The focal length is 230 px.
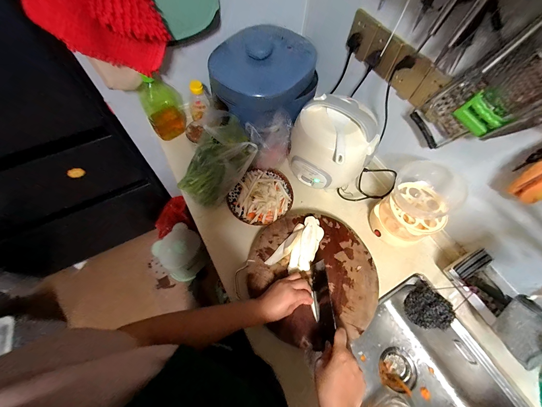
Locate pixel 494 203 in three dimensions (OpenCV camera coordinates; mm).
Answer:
(485, 0, 505)

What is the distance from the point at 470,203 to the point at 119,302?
1689 millimetres

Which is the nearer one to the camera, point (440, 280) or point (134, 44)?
point (134, 44)

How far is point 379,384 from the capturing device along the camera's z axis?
0.674 metres

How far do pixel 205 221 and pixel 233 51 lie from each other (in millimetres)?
473

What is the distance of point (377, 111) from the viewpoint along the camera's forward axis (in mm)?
686

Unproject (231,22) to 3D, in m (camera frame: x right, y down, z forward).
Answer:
(-0.116, -0.525, 0.673)

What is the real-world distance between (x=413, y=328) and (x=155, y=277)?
1.337 meters

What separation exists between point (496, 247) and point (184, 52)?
37.95 inches

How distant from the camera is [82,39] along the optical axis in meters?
0.492

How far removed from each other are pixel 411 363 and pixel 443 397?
0.102 m

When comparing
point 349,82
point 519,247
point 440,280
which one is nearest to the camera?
point 519,247

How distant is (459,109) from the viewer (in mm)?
451

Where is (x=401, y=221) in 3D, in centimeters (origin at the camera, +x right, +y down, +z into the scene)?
(32.0, 4.4, 56.8)

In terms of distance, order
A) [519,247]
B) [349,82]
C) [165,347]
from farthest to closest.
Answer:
[349,82], [519,247], [165,347]

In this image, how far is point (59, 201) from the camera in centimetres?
103.5

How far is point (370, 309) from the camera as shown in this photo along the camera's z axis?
0.540 metres

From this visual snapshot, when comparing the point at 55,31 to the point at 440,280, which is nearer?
the point at 55,31

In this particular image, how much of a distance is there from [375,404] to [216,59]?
3.423 feet

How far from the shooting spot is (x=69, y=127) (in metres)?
0.792

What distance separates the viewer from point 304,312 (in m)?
0.532

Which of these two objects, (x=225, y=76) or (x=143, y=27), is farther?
(x=225, y=76)

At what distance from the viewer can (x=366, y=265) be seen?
23.14 inches
